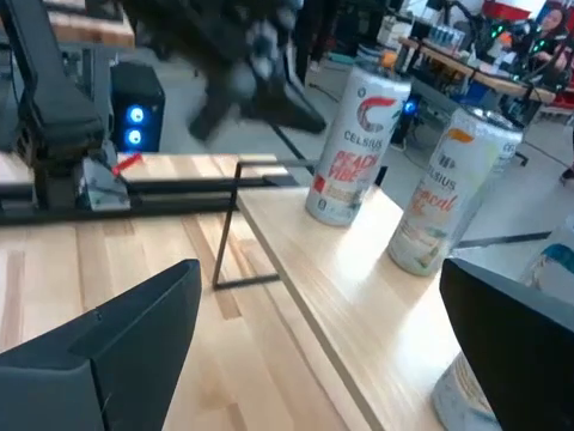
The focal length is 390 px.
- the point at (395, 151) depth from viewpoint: 11.3 feet.
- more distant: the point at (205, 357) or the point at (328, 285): The point at (205, 357).
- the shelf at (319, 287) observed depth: 1.1 feet.
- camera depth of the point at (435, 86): 11.5 feet.
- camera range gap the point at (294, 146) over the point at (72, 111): 8.4 feet.
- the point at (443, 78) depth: 11.3 feet.
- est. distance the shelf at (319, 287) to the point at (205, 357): 0.5 feet.
